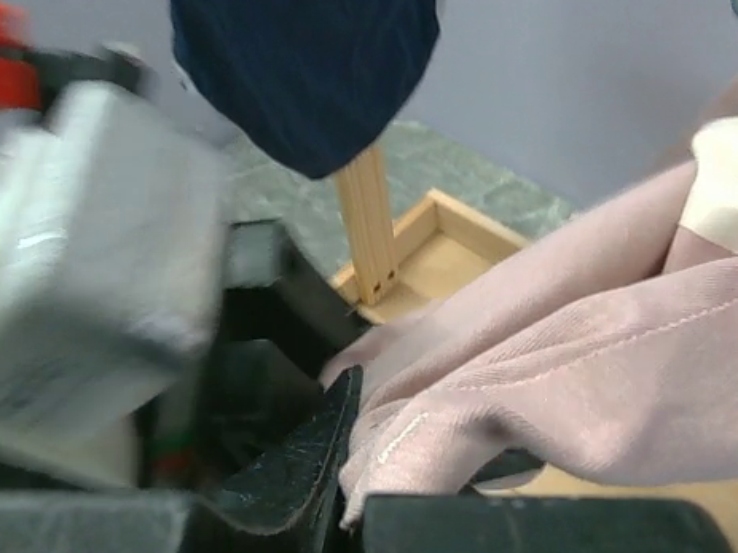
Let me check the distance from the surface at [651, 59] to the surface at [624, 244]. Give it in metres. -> 0.485
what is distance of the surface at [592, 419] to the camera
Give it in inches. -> 4.3
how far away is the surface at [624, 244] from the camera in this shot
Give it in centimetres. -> 15.1
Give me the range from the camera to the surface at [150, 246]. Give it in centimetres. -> 8.8
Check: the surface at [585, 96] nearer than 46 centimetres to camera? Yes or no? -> No
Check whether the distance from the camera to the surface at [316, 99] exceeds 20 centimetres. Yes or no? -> Yes
